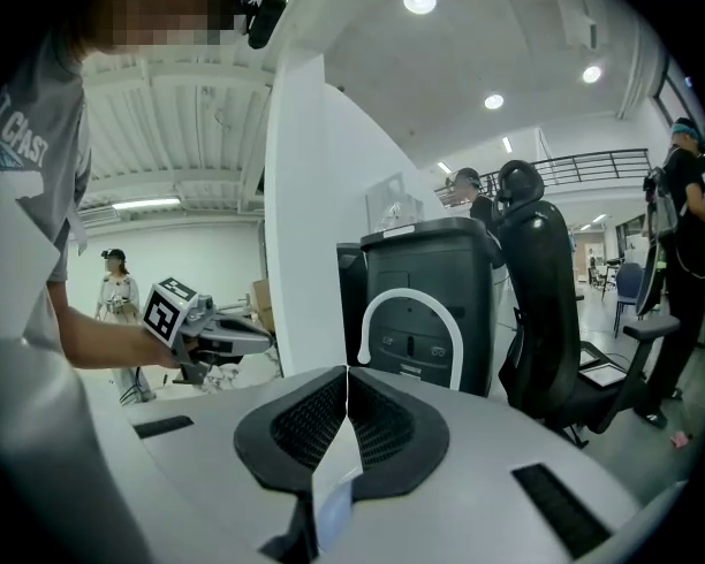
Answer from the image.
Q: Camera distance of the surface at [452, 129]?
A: 349.3 centimetres
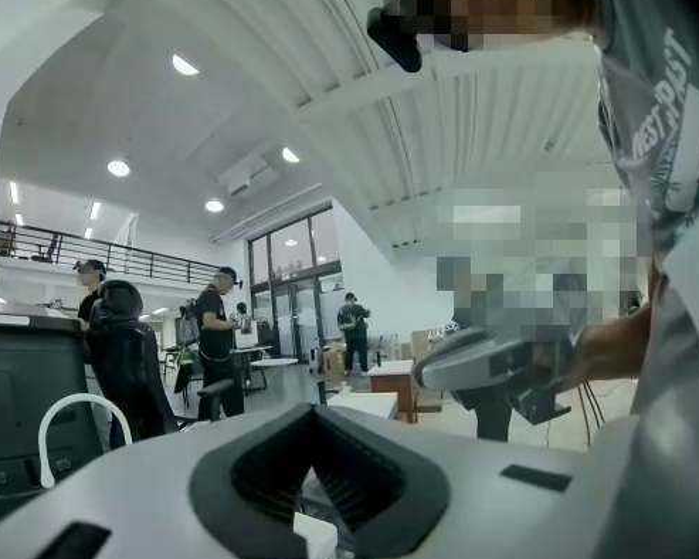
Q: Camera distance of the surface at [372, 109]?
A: 158.1 centimetres
